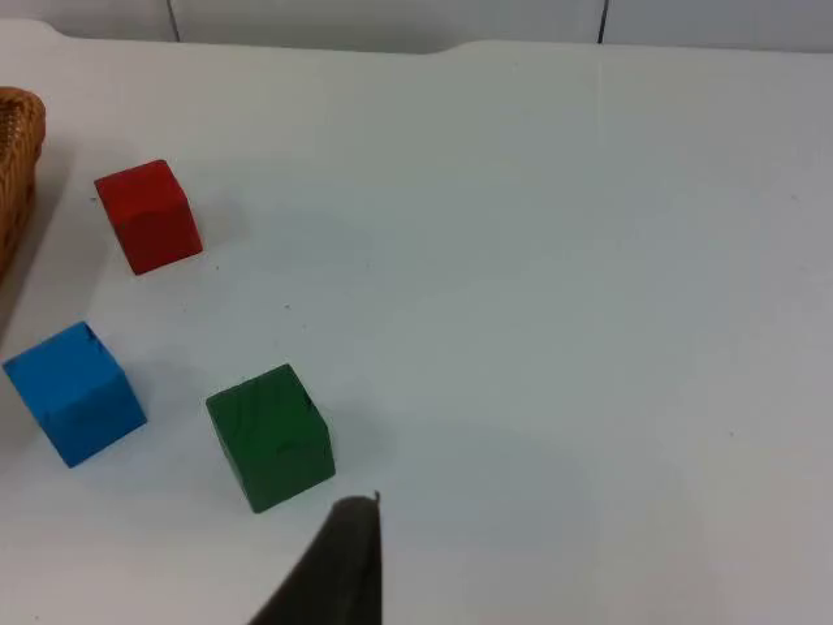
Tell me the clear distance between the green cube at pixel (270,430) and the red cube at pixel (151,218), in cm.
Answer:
15.7cm
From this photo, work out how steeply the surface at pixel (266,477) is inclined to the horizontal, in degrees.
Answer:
90°
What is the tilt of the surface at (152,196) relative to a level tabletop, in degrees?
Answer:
1°
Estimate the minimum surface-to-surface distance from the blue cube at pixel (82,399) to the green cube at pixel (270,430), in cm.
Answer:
5.1cm
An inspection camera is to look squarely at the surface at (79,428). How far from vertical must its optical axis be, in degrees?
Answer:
88°
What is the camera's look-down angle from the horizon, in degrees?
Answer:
49°
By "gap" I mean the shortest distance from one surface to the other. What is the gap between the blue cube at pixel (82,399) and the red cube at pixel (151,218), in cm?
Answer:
8.5cm
